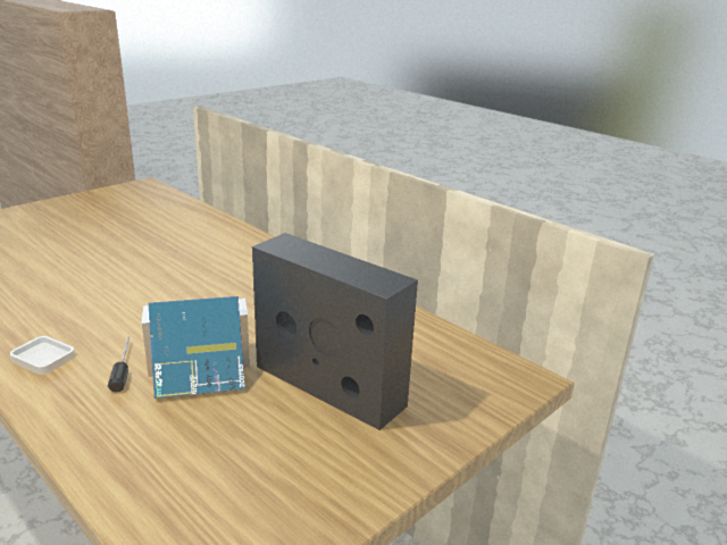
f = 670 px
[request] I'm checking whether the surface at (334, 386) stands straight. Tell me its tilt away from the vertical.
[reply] About 0 degrees
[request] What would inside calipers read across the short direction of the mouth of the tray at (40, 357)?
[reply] About 2 inches
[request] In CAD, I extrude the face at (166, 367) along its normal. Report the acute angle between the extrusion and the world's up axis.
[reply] About 61 degrees
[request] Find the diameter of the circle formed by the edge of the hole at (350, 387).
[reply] About 1 inch
